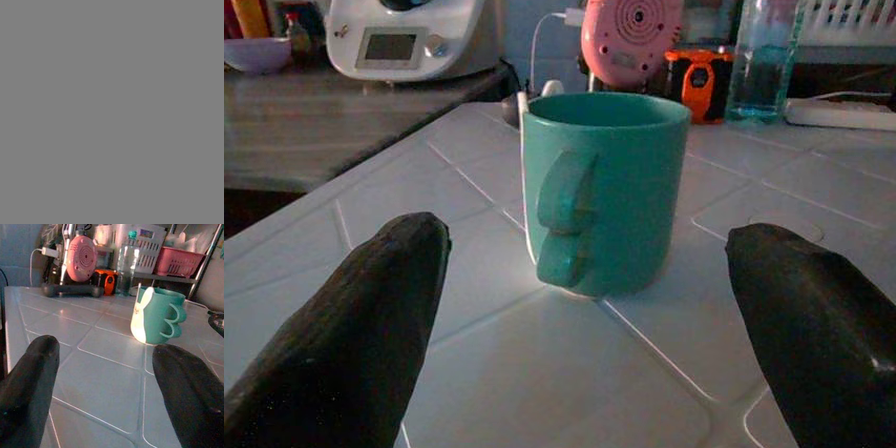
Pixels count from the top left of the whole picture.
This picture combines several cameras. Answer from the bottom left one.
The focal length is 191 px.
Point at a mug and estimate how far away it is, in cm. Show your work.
Location: (156, 316)
Endpoints: (133, 311), (182, 322)
Size in the image = √((182 − 133)² + (322 − 311)²) = 50 px
Real size ≈ 8.9 cm
Distance = focal length × real size / size in the image = 191 × 8.9 / 50 = 34.0 cm
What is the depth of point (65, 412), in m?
0.183
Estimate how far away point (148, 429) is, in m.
0.176
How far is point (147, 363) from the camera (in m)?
0.290
